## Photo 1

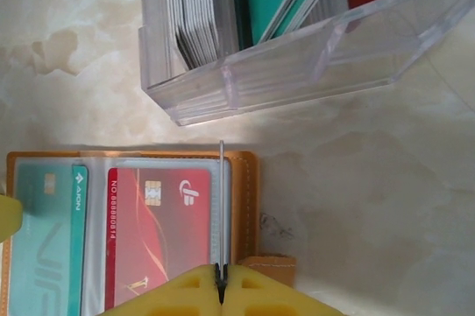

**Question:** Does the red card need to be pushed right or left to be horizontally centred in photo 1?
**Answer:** right

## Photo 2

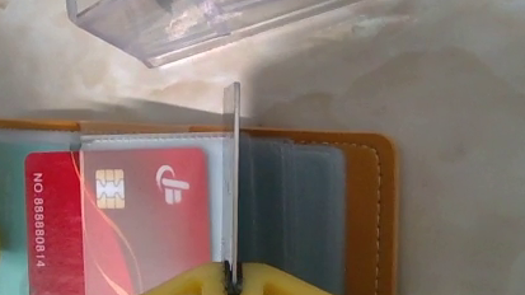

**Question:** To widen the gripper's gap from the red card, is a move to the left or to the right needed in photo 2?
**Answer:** right

